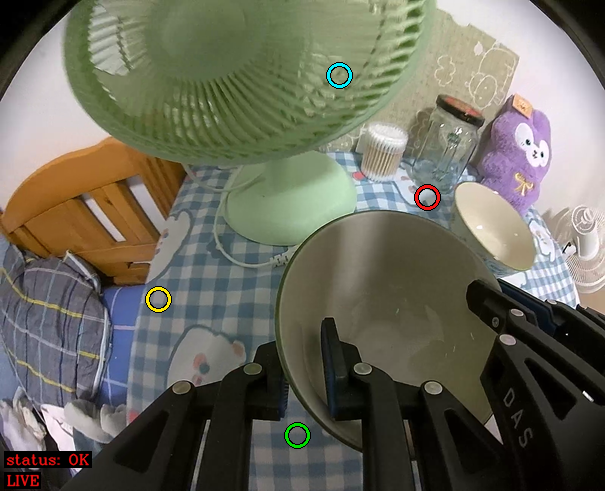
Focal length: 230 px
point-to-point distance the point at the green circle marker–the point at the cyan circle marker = 23.6 centimetres.
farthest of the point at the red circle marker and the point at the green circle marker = The point at the red circle marker.
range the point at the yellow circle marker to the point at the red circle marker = 36.8 centimetres.
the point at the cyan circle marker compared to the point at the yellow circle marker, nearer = The point at the cyan circle marker.
